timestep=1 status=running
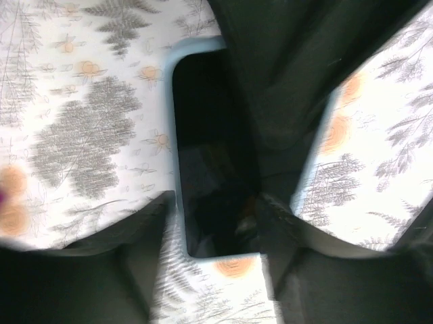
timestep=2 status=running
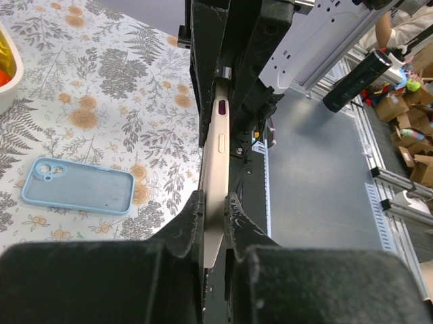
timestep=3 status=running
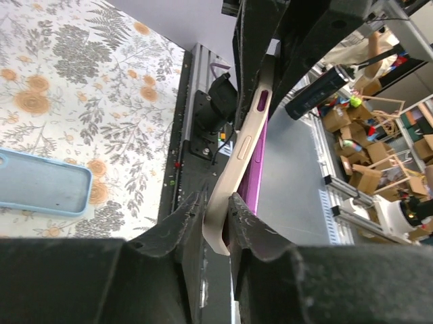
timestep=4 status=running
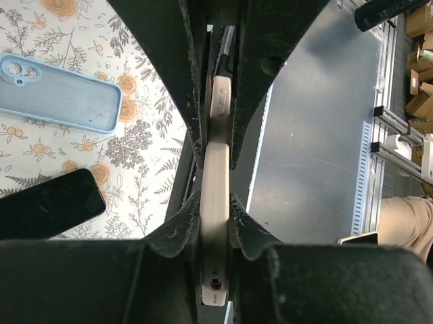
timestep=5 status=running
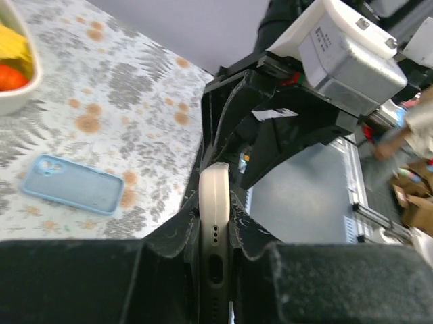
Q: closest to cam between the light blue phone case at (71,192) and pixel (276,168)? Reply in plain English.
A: Looks like the light blue phone case at (71,192).
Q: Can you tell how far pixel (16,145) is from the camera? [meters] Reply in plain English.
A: About 0.445 meters from the camera.
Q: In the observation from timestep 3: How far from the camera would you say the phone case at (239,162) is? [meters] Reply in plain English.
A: Depth: 0.157 meters.
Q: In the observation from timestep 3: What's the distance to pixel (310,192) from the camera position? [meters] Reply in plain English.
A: 0.767 meters.
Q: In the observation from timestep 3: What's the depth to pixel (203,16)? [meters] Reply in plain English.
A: I'd estimate 0.726 meters.
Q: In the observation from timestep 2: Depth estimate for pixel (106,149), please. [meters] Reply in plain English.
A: It's about 0.470 meters away.
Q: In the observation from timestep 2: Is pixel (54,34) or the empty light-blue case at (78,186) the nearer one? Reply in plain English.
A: Pretty sure it's the empty light-blue case at (78,186).
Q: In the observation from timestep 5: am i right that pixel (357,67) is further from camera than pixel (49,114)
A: no
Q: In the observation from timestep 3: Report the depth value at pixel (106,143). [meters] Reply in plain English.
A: Roughly 0.453 meters.
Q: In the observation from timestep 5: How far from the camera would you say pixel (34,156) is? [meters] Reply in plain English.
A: Depth: 0.450 meters.
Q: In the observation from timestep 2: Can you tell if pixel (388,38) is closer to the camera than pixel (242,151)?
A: no
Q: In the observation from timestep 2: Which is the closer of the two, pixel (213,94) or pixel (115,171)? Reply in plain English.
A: Pretty sure it's pixel (213,94).
